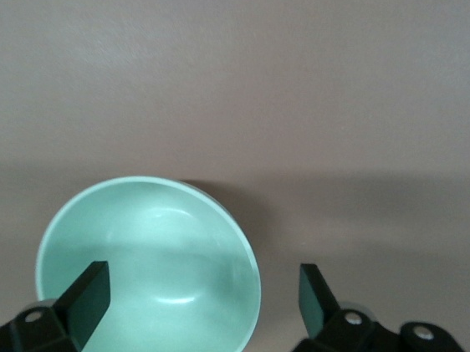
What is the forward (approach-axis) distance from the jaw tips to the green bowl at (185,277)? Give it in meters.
About 0.073 m.
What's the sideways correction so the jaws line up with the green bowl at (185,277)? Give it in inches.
Left 0.8 in.
